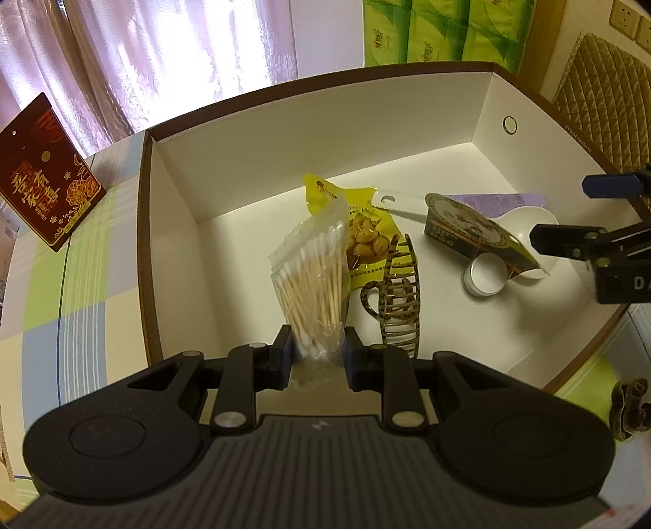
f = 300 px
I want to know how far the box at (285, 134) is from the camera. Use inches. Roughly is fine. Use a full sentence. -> The box at (285, 134) sits 9 in from the camera.
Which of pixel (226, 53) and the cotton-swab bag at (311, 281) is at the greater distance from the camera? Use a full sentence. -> Comparing the cotton-swab bag at (311, 281) and pixel (226, 53), the more distant object is pixel (226, 53).
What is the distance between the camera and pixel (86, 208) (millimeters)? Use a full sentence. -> Seen from the camera, pixel (86, 208) lies at a depth of 294 mm.
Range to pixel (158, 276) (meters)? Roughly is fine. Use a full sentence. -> From the lens, pixel (158, 276) is about 0.14 m away.
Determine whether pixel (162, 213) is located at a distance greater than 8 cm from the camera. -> Yes.
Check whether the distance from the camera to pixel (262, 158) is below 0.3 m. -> Yes.
